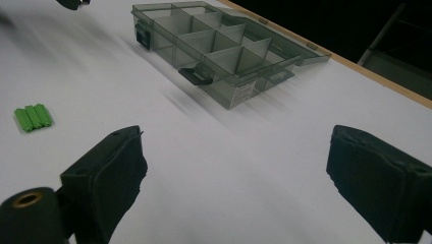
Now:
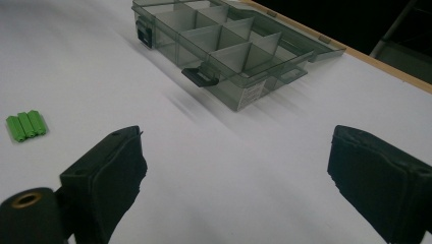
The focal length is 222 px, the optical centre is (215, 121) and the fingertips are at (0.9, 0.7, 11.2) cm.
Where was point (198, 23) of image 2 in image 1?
[193, 28]
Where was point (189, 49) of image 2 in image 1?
[185, 51]
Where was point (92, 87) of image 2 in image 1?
[94, 85]
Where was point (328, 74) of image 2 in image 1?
[315, 78]
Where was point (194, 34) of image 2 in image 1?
[190, 37]
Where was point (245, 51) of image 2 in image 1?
[237, 54]
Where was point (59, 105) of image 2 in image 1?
[63, 99]
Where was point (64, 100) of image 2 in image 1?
[68, 95]
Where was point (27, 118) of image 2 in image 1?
[33, 111]
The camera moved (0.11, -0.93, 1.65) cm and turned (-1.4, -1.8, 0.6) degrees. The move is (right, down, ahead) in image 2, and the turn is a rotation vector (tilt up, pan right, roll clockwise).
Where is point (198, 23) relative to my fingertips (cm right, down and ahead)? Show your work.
Match in image 1: (193, 28)
Lens distortion: small
Corrected for the turn = (193, 28) rotated by (1.4, 1.8, -0.6) degrees = (199, 22)
Parallax in x = 199 - 198 = 1 px, too small to triangulate
Estimated depth ≈ 29.7 cm
Right of the camera = (x - centre x) * depth / focal length = (198 - 215) * 29.7 / 222 = -2.3 cm
Down from the camera = (y - centre y) * depth / focal length = (23 - 121) * 29.7 / 222 = -13.1 cm
From the fingertips = (right, down, depth) - fingertips = (-2.3, -13.1, 29.7) - (0.9, 0.7, 11.2) = (-3.2, -13.8, 18.5) cm
Between the fingers? no
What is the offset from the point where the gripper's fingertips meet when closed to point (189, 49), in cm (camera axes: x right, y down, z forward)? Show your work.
Match in image 1: (185, 51)
Lens distortion: small
Corrected for the turn = (185, 51) rotated by (1.4, 1.8, -0.6) degrees = (191, 46)
Parallax in y = 46 - 49 = -3 px, too small to triangulate
Estimated depth ≈ 22.7 cm
Right of the camera = (x - centre x) * depth / focal length = (189 - 215) * 22.7 / 222 = -2.7 cm
Down from the camera = (y - centre y) * depth / focal length = (49 - 121) * 22.7 / 222 = -7.4 cm
From the fingertips = (right, down, depth) - fingertips = (-2.7, -7.4, 22.7) - (0.9, 0.7, 11.2) = (-3.6, -8.1, 11.5) cm
Between the fingers? no
